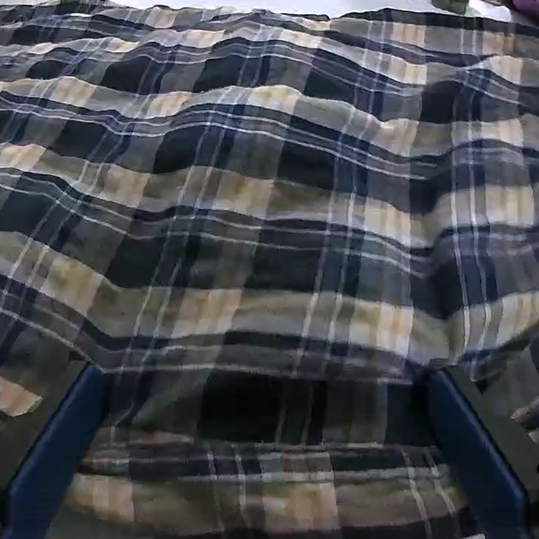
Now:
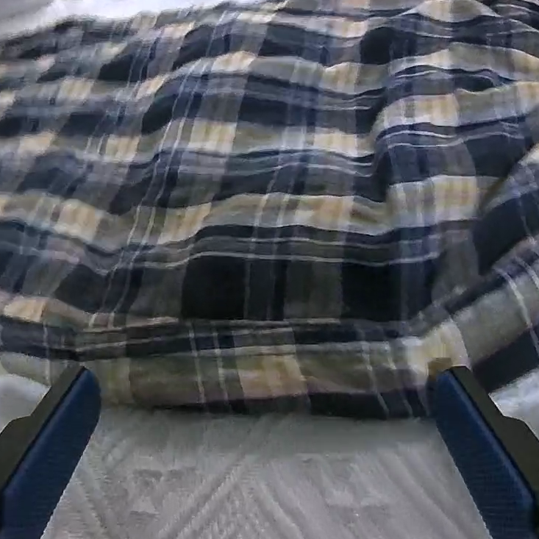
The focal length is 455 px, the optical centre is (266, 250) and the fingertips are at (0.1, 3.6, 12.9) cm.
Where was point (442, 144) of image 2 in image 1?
[514, 249]
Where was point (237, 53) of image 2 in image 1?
[279, 85]
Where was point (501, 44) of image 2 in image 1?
out of view
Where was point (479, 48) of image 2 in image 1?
out of view
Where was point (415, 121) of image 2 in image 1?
[487, 220]
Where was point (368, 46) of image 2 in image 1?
[430, 102]
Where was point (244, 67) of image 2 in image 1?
[287, 106]
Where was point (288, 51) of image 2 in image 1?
[338, 92]
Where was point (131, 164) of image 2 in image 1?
[136, 211]
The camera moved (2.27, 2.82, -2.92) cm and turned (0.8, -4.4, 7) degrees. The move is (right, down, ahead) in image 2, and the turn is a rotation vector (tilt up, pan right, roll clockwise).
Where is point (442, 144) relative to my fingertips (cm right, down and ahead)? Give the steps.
Match in image 1: (514, 249)
Lens distortion: too large to triangulate
Depth by eye ≈ 14.6 cm
Right of the camera ≈ 6.1 cm
Down from the camera ≈ -3.7 cm
Offset = (right, down, depth) − fingertips = (6.1, -3.7, 14.6) − (0.1, 3.6, 12.9) = (6.0, -7.3, 1.7) cm
Would the fingertips close on that exact spot? no
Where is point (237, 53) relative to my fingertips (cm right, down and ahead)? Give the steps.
Match in image 1: (279, 85)
Lens distortion: significant, but it mostly cancels in the depth
Without the rotation = (279, 85) rotated by (-0.8, 4.4, -7) degrees = (294, 89)
Parallax in x = 294 − 237 = 57 px
Pixels from centre = 294 − 266 = 28 px
Depth = (focal length × move right − pixels from centre × move ahead) / parallax = (455 × 2.27 − 28 × (-2.92)) / 57 = (1032.85 − (-81.76)) / 57 = 1114.61 / 57 = 19.6 cm
Right of the camera ≈ -1.3 cm
Down from the camera ≈ -9.1 cm
Offset = (right, down, depth) − fingertips = (-1.3, -9.1, 19.6) − (0.1, 3.6, 12.9) = (-1.4, -12.7, 6.7) cm
Would the fingertips close on that exact spot? no
